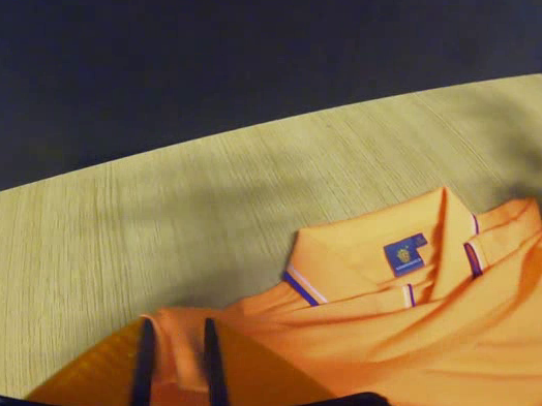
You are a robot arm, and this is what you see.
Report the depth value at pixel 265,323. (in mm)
228 mm.

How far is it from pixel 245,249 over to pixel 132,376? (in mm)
186 mm.

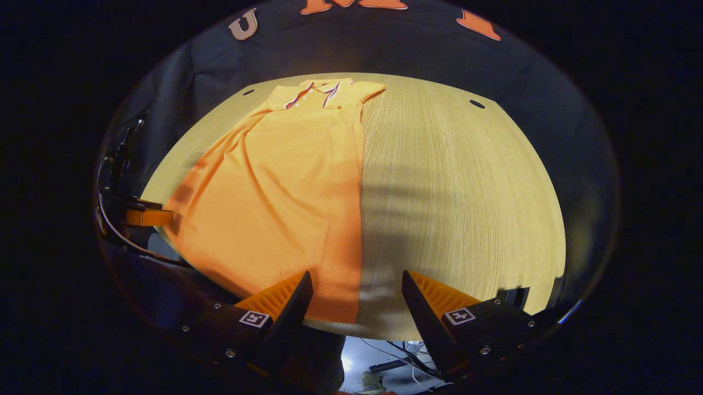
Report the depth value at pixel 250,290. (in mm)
140 mm.

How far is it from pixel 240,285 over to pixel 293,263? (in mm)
73 mm.

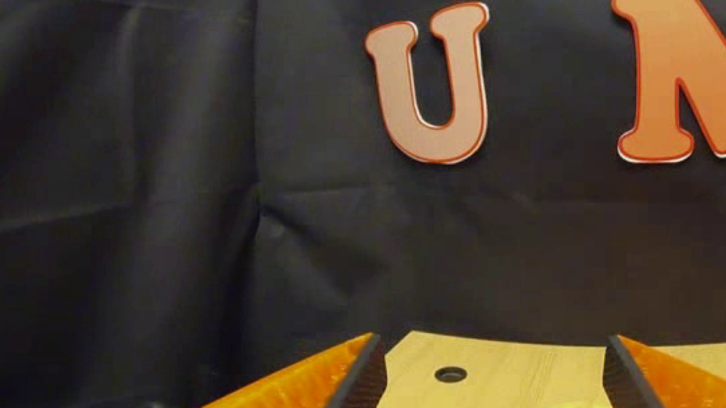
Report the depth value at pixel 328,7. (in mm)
846 mm.

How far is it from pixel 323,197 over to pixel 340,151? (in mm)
107 mm.

